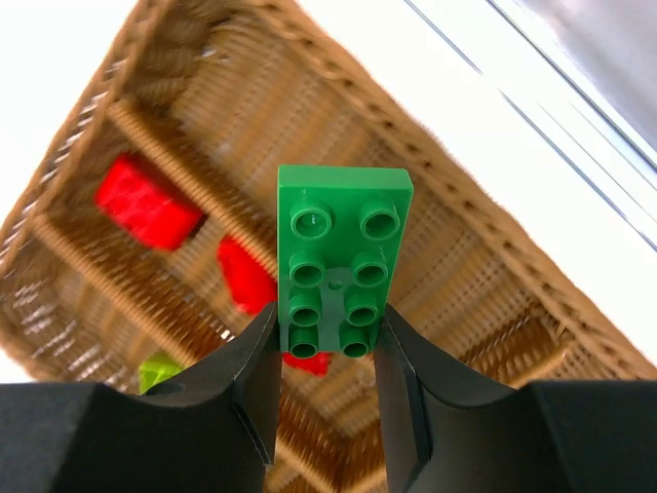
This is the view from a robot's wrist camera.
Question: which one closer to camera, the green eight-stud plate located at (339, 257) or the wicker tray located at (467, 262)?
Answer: the green eight-stud plate

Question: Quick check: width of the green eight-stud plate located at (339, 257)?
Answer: about 0.033 m

